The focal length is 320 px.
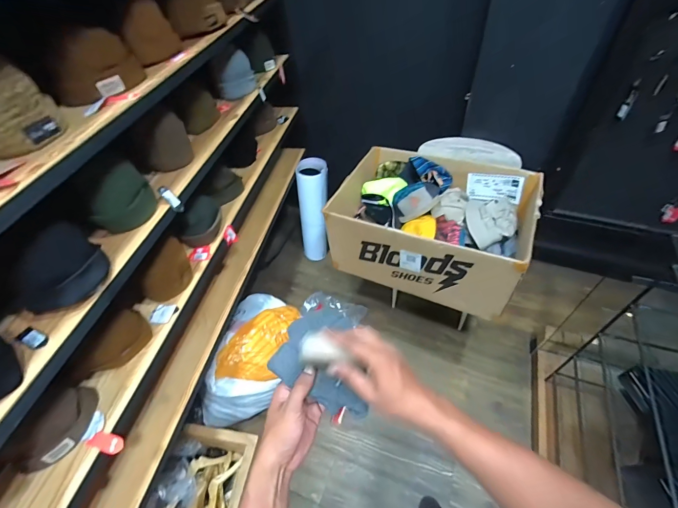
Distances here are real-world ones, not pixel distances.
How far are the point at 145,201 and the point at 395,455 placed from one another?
1.289m

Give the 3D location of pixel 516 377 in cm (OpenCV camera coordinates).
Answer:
(83.9, 58.7, 151.1)

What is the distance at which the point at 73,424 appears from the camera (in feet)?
2.158

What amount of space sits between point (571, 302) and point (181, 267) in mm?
1833

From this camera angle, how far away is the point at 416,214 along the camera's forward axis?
1255 mm

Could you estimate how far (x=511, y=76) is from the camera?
1218 millimetres

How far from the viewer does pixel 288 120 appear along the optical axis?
1497 mm

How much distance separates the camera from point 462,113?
1328 mm

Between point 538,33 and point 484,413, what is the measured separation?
1.485 metres

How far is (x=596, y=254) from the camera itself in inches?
63.82

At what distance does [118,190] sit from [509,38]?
1354 millimetres

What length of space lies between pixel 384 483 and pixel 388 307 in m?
0.804

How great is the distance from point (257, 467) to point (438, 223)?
1019 mm

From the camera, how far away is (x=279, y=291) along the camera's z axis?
74.79 inches

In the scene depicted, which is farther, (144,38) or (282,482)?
(144,38)

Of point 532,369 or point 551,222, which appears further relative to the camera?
point 551,222

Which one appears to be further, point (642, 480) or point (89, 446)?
point (642, 480)

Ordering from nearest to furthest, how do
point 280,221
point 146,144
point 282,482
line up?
point 282,482 → point 146,144 → point 280,221

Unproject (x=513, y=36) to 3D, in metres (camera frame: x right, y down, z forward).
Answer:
(0.627, -0.781, 1.147)

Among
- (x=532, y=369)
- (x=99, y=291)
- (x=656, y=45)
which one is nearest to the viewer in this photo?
(x=99, y=291)

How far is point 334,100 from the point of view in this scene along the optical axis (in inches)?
64.11

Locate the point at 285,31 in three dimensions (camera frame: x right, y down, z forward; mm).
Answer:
(-240, -993, 1419)

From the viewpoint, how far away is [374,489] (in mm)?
1259
